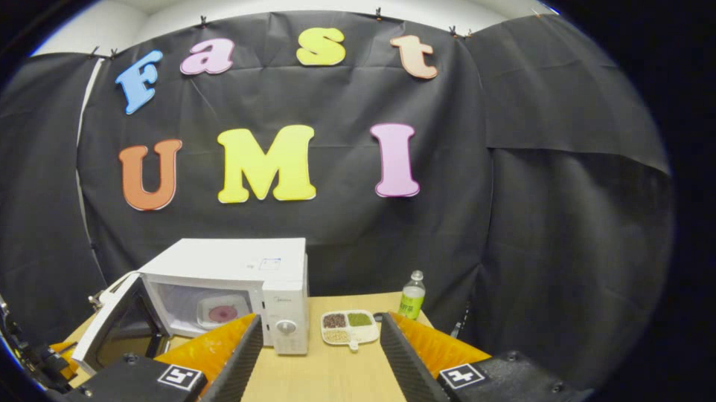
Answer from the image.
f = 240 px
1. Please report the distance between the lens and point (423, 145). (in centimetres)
Somewhere near 86.1 cm.
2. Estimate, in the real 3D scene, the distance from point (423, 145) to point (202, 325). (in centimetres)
The distance is about 98.8 cm.
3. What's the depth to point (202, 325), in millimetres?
Around 445 mm.
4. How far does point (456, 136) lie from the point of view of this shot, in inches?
34.7 in from the camera.
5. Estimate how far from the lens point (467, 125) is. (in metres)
The depth is 0.876 m.
